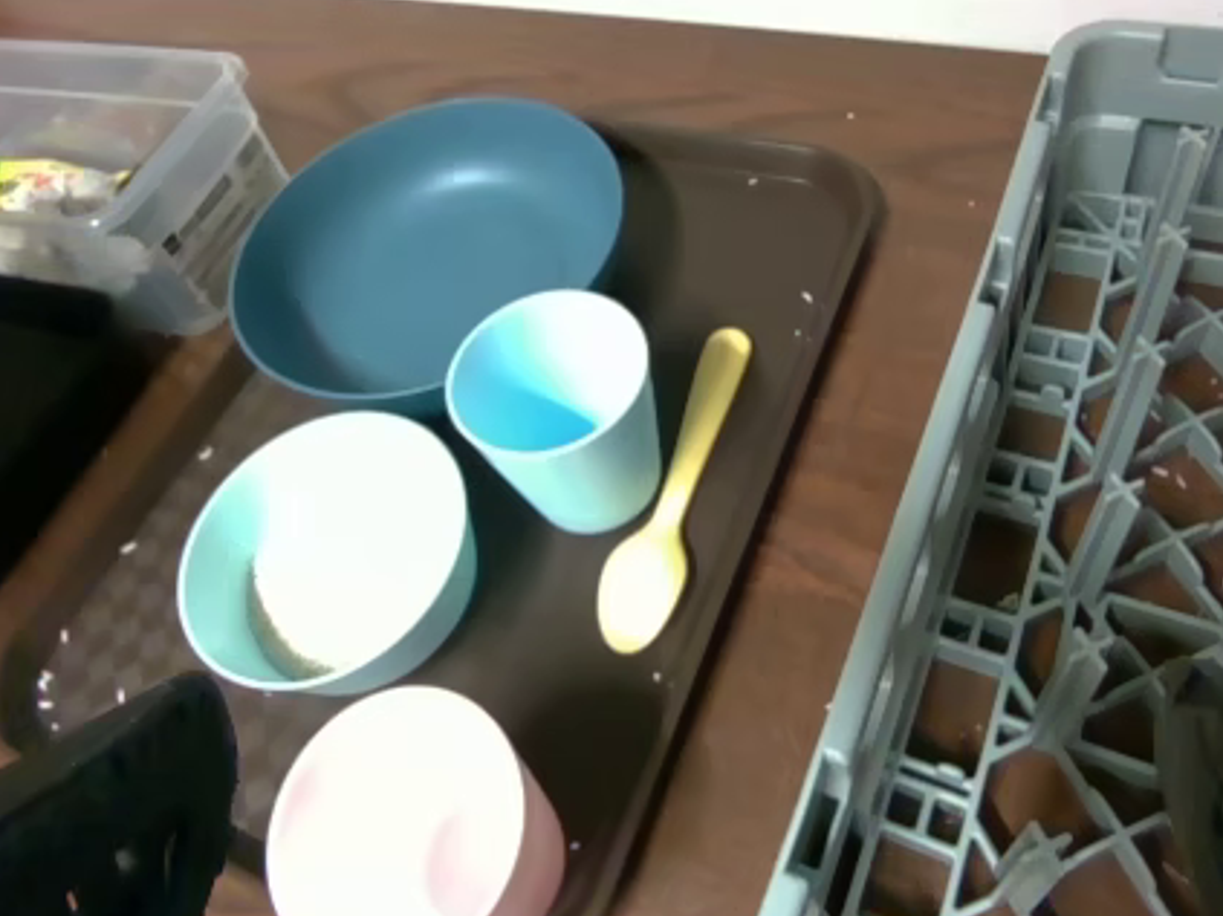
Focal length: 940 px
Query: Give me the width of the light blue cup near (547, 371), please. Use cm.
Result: Close to 9.6 cm.
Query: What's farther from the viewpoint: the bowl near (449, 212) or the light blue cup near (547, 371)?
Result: The bowl is more distant.
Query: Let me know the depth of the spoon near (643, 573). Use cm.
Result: Around 38.0 cm.
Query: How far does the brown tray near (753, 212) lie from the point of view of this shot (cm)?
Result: Maybe 49.7 cm.
